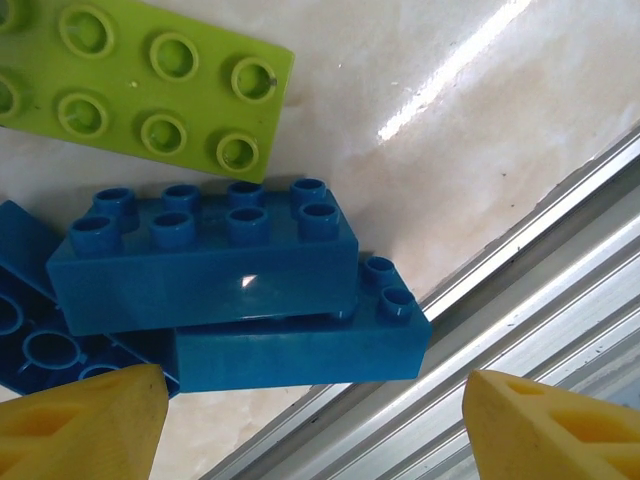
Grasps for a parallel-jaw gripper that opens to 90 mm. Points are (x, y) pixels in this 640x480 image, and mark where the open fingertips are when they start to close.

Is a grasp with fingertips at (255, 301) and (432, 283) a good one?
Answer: No

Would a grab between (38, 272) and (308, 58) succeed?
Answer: No

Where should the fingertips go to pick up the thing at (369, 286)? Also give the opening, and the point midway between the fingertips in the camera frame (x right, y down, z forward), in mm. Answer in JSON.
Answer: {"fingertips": [[136, 337], [376, 181]], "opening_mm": 80, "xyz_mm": [-17, 5, 107]}

